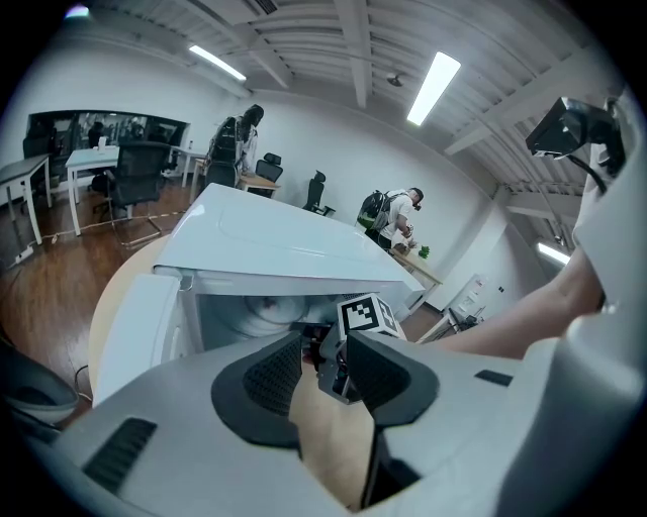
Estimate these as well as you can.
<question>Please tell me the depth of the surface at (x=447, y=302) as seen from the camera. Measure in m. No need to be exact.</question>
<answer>Roughly 2.71 metres.</answer>
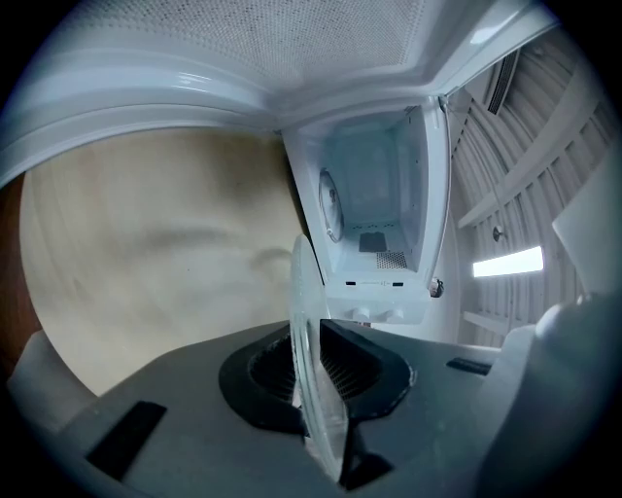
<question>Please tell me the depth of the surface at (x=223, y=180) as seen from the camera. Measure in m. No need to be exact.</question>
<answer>Roughly 0.14 metres.</answer>
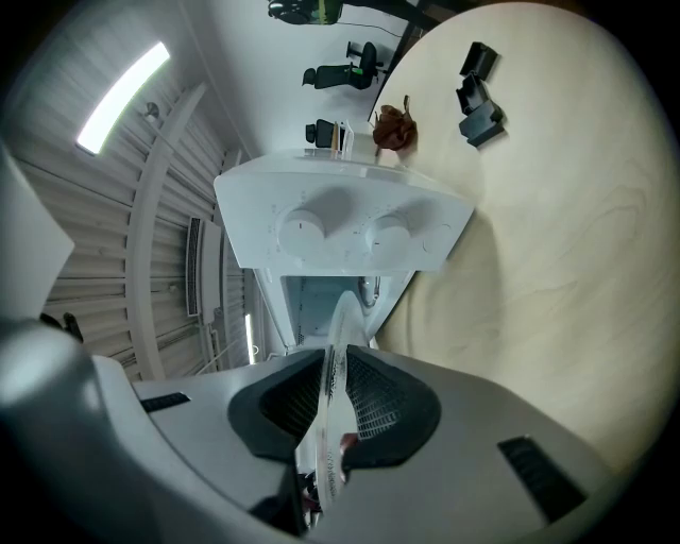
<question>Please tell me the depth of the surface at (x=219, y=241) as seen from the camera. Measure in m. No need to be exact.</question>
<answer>Roughly 2.45 metres.</answer>
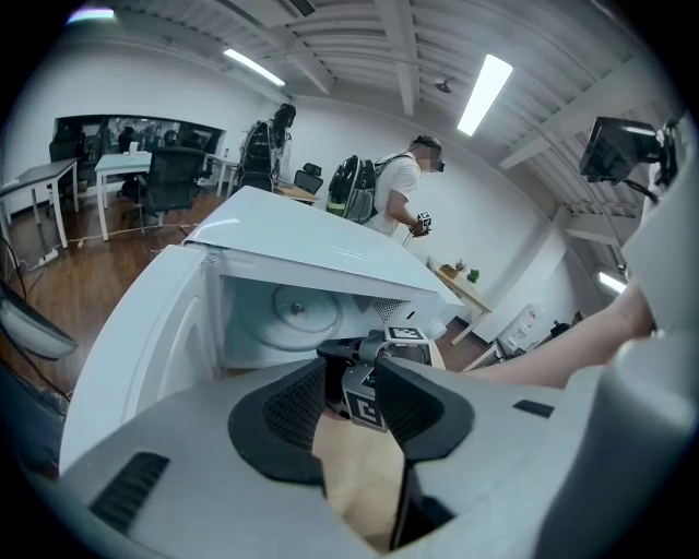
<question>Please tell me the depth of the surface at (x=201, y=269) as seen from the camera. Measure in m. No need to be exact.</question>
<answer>Roughly 0.10 metres.</answer>
